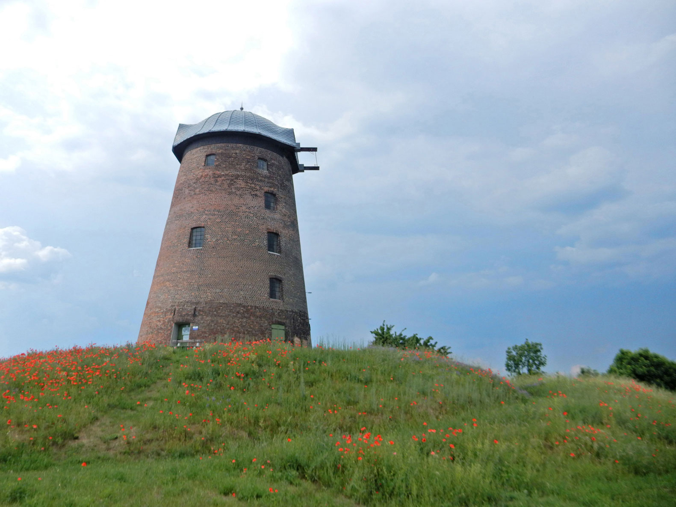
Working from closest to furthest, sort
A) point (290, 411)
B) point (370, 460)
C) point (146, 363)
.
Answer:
point (370, 460) < point (290, 411) < point (146, 363)

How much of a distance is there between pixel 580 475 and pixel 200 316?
15752 mm

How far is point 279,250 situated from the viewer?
72.9ft

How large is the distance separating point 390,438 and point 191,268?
14.4 metres

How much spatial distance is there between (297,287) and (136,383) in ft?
36.8

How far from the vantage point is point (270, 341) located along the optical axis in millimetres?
17250

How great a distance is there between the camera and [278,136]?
80.6 feet

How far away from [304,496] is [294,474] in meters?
0.72

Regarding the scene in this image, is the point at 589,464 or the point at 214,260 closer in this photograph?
the point at 589,464

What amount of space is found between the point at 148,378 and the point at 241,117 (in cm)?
1560

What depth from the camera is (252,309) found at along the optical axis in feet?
65.7

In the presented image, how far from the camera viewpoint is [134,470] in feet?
24.6

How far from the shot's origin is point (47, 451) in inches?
336

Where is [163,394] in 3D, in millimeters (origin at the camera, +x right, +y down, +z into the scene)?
(-4467, 3604, 11414)

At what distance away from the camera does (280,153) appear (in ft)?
81.3

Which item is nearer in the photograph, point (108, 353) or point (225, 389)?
point (225, 389)

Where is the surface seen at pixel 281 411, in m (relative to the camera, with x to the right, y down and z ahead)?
(-1.32, 3.71, 10.50)

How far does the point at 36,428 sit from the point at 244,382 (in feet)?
15.7

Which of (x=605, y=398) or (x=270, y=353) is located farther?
(x=270, y=353)

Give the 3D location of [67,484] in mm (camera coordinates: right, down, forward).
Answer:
(-4085, 3490, 6754)

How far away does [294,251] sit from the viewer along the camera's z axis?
23391mm

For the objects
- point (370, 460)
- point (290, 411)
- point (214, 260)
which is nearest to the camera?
point (370, 460)

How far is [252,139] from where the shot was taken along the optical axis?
925 inches
